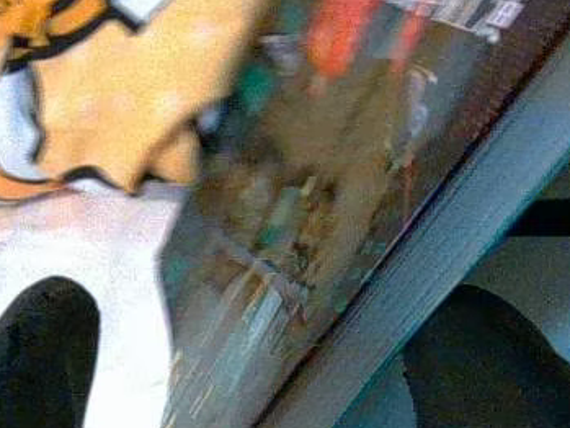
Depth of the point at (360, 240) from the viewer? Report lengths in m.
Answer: 0.091 m.
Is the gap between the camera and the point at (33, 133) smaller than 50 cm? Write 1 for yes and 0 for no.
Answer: 1
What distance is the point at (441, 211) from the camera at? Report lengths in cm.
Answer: 8.0 cm.
